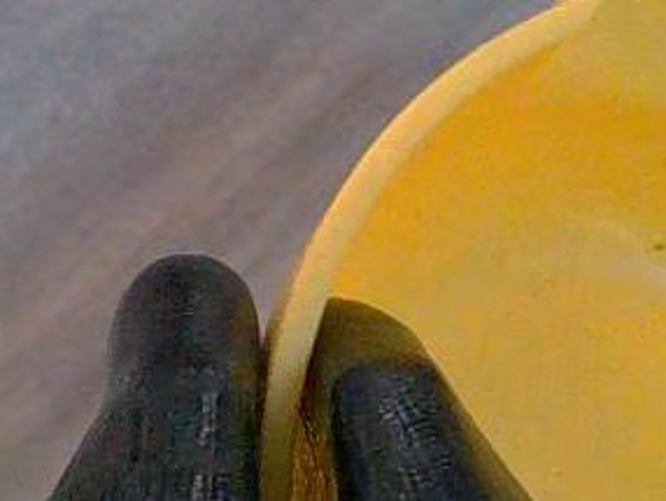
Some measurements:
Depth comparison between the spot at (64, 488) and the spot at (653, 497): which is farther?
spot at (653, 497)
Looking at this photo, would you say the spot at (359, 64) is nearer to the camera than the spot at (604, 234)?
no
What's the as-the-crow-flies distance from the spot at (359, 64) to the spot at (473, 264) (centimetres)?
8.9
